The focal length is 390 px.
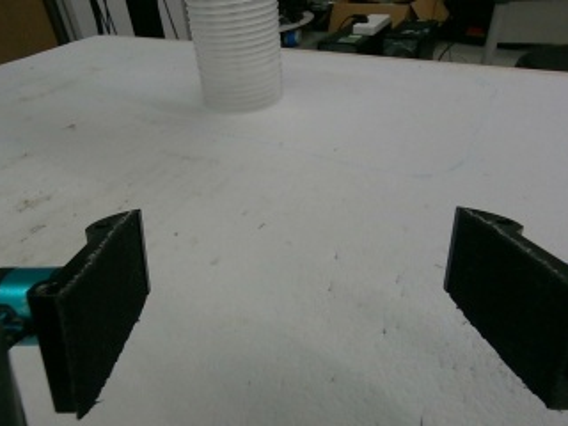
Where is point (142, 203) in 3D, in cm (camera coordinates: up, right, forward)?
(0.6, -8.3, 22.0)

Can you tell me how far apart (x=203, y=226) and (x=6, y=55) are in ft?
6.185

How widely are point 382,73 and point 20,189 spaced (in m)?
0.314

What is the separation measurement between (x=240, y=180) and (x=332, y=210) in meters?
0.062

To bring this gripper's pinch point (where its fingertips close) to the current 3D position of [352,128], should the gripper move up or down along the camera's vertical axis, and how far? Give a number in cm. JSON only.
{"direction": "up", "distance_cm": 6.7}

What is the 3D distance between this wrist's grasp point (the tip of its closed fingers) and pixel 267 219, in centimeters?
9.0

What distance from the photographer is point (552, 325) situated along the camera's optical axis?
69 millimetres

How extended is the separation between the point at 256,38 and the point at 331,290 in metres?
0.209

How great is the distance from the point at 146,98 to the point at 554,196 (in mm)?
324

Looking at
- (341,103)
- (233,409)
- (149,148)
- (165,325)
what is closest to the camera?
(233,409)

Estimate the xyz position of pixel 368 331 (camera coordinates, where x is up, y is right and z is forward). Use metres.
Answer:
(-0.044, 0.031, 0.147)

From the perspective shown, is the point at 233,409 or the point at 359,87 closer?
the point at 233,409

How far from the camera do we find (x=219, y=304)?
0.160 m

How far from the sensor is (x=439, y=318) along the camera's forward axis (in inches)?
5.92

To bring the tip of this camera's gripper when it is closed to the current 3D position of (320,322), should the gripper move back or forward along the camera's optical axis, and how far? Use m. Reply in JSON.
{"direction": "forward", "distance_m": 0.038}

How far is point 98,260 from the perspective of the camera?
7.3cm

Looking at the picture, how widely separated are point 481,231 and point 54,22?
2167 mm

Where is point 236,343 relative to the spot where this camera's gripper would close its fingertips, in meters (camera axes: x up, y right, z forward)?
(-0.043, -0.018, 0.032)

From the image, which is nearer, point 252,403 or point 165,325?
point 252,403

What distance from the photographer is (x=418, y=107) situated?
30.1 cm

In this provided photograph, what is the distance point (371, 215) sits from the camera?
0.201 metres

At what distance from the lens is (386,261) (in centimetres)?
17.5

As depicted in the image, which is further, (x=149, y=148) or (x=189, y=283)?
(x=149, y=148)

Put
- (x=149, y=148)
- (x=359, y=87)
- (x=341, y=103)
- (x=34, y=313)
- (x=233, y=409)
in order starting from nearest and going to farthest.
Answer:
(x=34, y=313) < (x=233, y=409) < (x=149, y=148) < (x=341, y=103) < (x=359, y=87)

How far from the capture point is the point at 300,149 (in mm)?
260

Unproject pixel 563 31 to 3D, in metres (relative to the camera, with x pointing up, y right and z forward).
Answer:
(0.666, 1.019, 1.484)

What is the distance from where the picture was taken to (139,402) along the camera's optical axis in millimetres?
128
